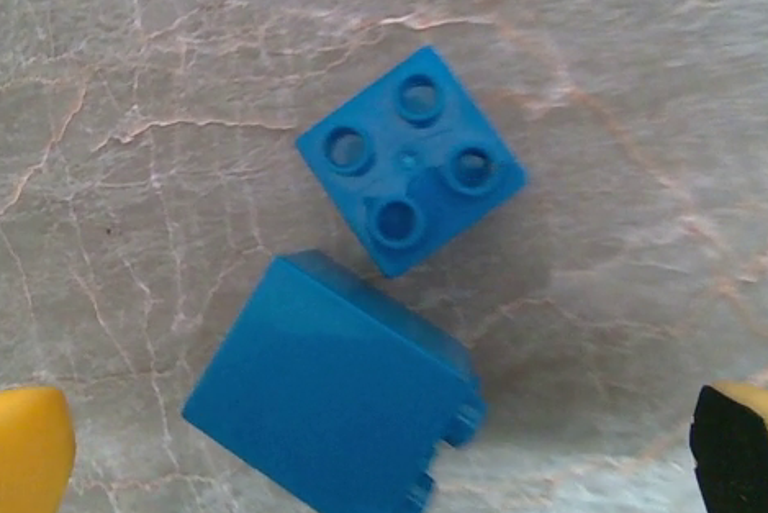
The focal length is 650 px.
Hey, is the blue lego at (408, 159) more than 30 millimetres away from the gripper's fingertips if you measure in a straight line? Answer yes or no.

yes

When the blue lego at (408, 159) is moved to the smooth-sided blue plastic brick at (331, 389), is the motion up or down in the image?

down

